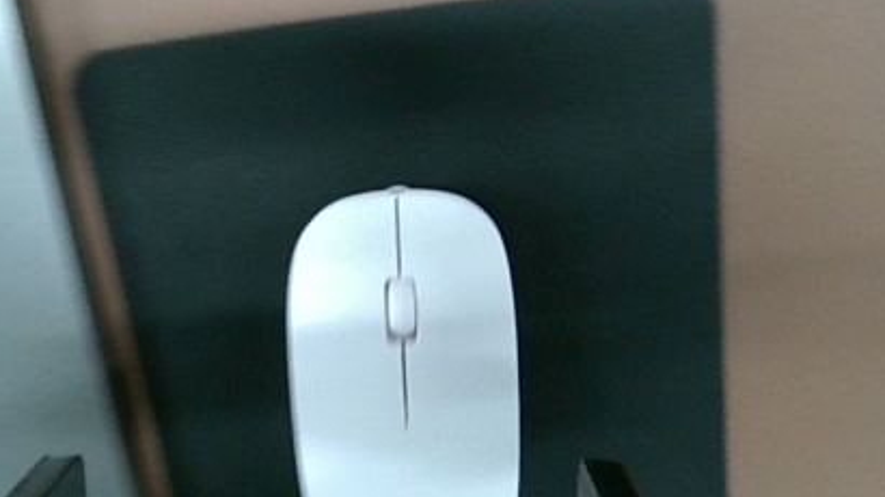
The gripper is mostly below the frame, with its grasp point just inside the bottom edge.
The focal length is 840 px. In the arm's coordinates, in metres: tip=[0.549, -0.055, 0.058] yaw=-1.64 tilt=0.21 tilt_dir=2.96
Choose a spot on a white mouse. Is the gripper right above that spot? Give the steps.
White mouse: pixel (402, 288)
Where the gripper would land: (351, 337)
Gap right in the picture ≈ 0.013 m
Gap up in the picture ≈ 0.013 m
Picture right, in the arm's axes = (cos(yaw), sin(yaw)) = (cos(-1.64), sin(-1.64)) = (-0.069, -0.998)
Picture up, in the arm's axes = (-sin(yaw), cos(yaw)) = (0.998, -0.069)
Move = gap right * picture right + gap up * picture up = 0.013 * (-0.069, -0.998) + 0.013 * (0.998, -0.069) = (0.012, -0.014) m
Target = tip + move = (0.549, -0.055) + (0.012, -0.014) = (0.561, -0.069) m
Distance to move = sqrt(0.012^2 + (-0.014)^2) = 0.018 m
Lined up (within 0.02 m)? 0.018 < 0.02, so yes
